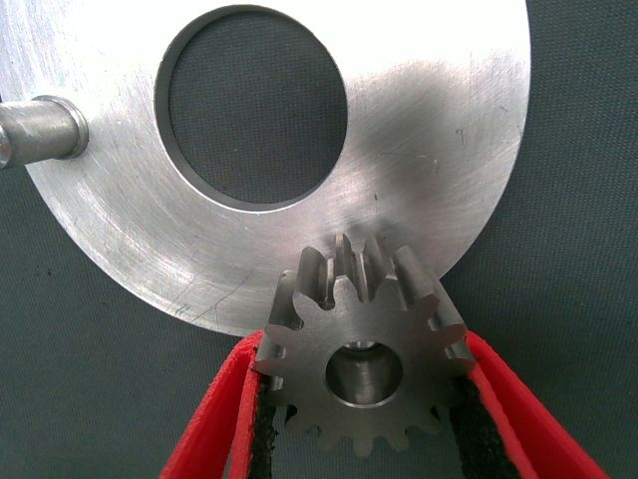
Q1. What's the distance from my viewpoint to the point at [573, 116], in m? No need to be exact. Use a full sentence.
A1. The estimated depth of the point at [573, 116] from the camera is 0.10 m.

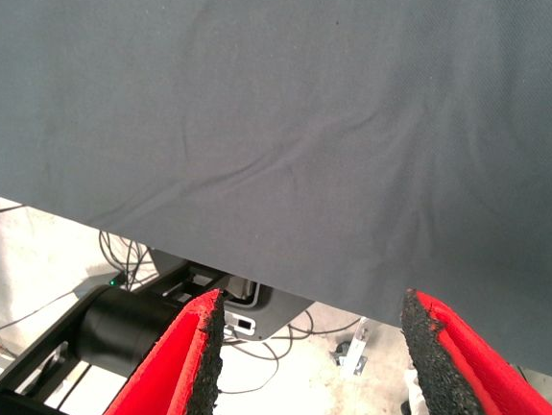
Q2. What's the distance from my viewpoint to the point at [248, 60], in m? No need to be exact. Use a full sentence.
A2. The estimated depth of the point at [248, 60] from the camera is 0.22 m.

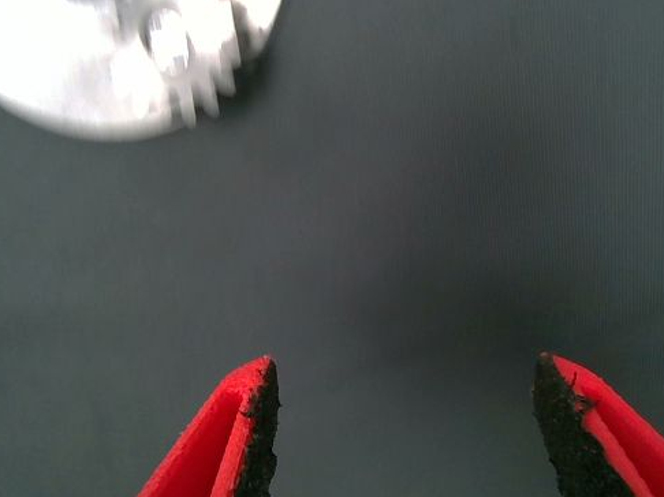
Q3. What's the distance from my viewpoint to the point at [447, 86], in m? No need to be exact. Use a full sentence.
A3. The estimated depth of the point at [447, 86] from the camera is 0.18 m.

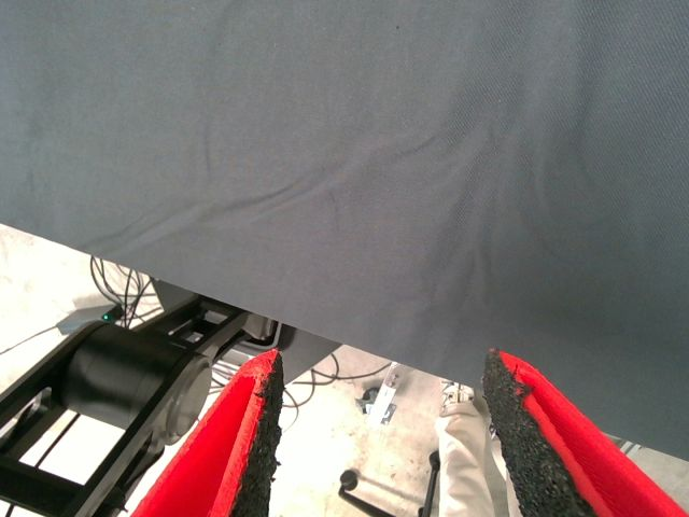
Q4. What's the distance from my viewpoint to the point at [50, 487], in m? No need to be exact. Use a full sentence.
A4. The estimated depth of the point at [50, 487] from the camera is 0.41 m.

